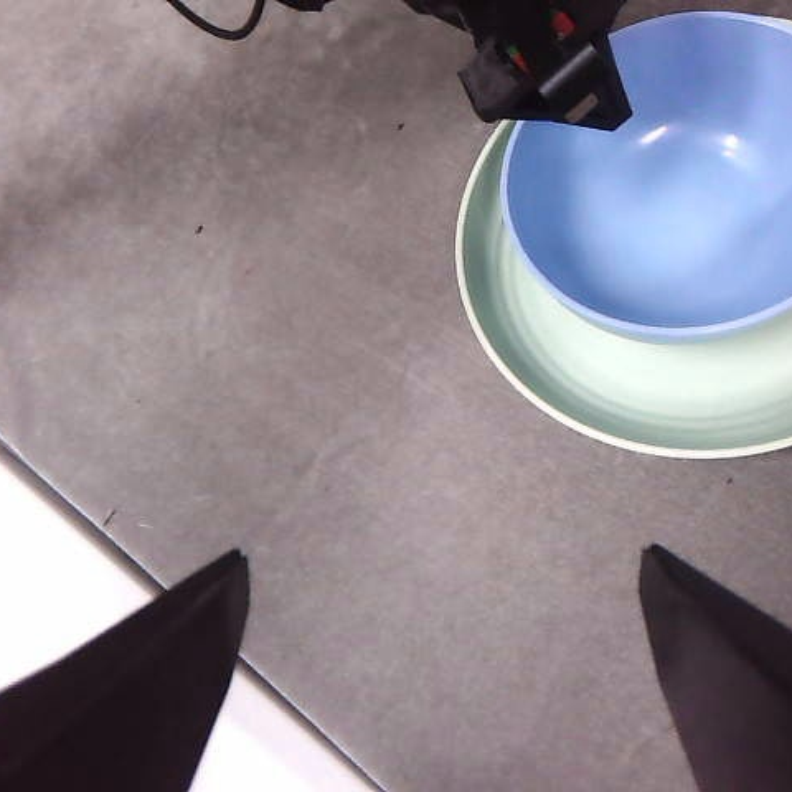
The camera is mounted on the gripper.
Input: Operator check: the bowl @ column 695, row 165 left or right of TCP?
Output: The lateral correction needed for the bowl @ column 695, row 165 is to the right.
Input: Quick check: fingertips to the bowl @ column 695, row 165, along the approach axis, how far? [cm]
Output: Looking down the gripper's axis, the fingertips are behind the bowl @ column 695, row 165 by 25.1 cm.
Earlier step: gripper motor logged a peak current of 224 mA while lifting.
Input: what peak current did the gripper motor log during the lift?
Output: 224 mA
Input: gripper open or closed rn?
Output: The gripper is open.
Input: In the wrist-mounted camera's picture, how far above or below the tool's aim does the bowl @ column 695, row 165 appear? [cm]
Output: The gripper's vertical error to the bowl @ column 695, row 165, expressed in its own frame, is 4.6 cm up.
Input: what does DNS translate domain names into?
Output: IP addresses
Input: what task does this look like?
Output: Probably stacking or unstacking dishes
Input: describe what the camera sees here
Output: A blue bowl sits in a pale green dish on a grey surface, with a black robotic-looking part above it and two dark gripper fingers at the bottom of the view.
